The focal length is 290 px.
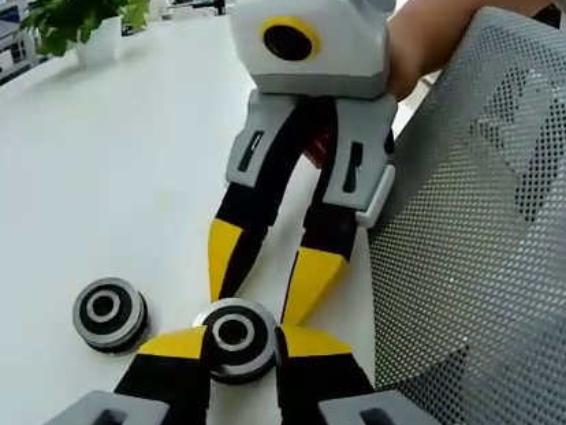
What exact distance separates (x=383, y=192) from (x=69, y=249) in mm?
208

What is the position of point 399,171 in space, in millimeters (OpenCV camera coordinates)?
(97, -32, 223)

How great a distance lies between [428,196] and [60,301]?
0.26 m

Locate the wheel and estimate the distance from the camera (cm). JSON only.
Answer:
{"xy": [237, 339], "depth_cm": 12.6}

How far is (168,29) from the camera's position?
0.98m

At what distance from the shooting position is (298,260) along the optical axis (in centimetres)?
13.1

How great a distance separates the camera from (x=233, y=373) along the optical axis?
4.41 inches

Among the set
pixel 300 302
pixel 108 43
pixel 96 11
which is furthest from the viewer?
pixel 108 43

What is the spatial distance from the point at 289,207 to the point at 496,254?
0.487 feet

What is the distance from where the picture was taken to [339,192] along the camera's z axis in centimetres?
13.3

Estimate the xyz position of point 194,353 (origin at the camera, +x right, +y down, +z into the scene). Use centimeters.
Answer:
(-2.9, 4.9, 8.7)

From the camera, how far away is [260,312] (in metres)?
0.13

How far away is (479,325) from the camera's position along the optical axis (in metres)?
0.12

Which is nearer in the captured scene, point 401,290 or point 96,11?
point 401,290

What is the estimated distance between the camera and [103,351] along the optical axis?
11.6 cm

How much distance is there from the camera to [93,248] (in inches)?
6.79

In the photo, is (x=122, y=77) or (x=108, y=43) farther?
(x=108, y=43)

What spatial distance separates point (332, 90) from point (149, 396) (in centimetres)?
15.2
